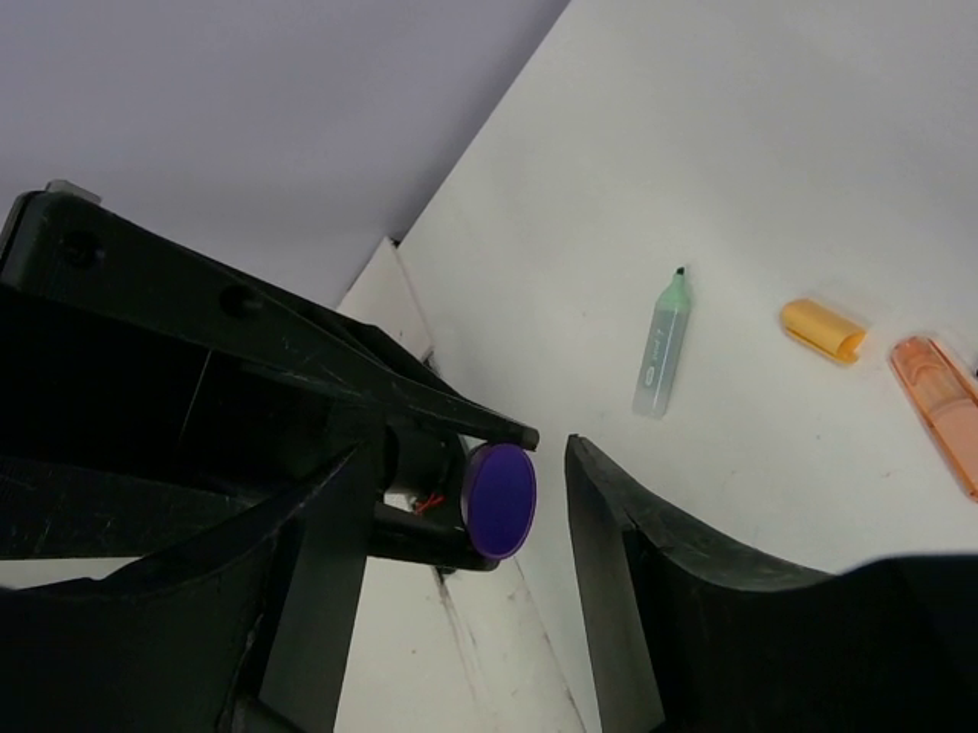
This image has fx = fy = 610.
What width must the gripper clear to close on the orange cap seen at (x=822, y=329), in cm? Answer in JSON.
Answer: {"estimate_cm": 2.3}
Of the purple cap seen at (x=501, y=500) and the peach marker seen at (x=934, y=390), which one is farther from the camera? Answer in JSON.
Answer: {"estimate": "peach marker"}
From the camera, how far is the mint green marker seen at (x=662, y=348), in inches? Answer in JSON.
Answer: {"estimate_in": 15.7}
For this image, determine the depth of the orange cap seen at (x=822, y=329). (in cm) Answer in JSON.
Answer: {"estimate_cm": 31.8}
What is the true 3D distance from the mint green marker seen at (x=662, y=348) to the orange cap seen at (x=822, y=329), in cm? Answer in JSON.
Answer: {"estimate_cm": 10.3}
